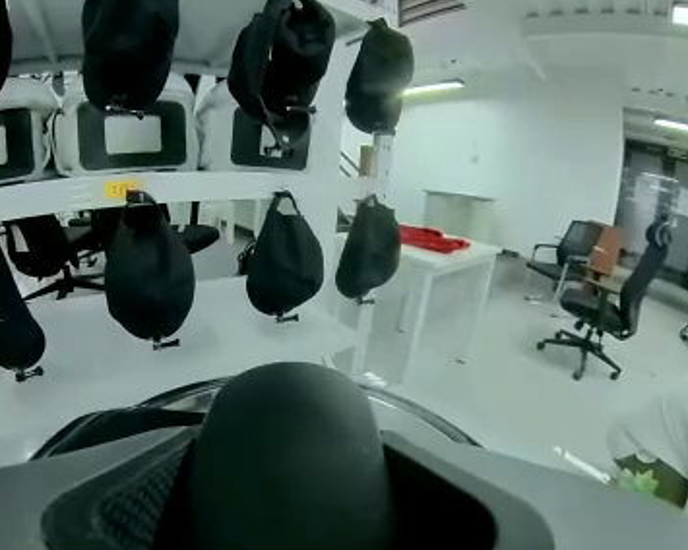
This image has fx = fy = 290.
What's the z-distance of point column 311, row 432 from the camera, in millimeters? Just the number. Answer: 89
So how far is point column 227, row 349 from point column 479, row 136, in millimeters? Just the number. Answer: 4313
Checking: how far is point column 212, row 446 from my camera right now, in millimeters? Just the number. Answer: 84
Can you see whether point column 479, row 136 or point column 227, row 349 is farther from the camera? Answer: point column 479, row 136
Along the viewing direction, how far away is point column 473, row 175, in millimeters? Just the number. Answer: 3906
